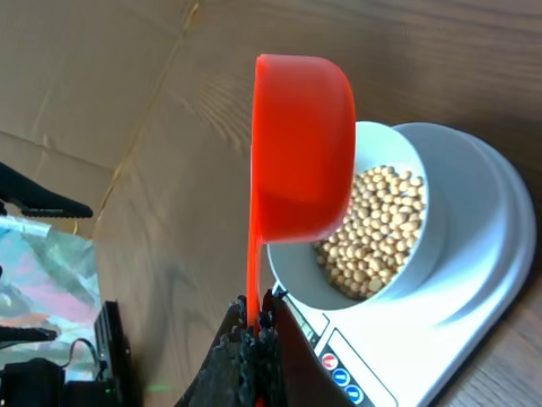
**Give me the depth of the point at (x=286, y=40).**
49.4 cm.

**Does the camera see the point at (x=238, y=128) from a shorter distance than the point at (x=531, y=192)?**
Nope.

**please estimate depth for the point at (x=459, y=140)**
23.0 cm.

